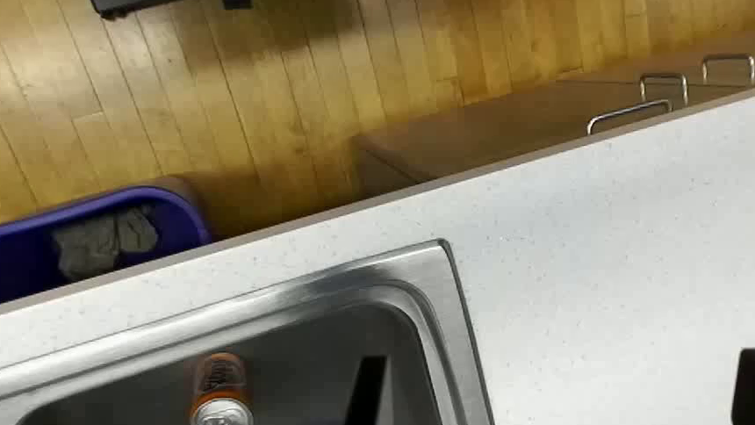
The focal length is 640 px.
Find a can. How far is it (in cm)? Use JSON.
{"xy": [219, 406], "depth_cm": 58.0}
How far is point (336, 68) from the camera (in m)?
1.31
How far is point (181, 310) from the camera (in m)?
0.52
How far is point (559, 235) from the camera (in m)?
0.59
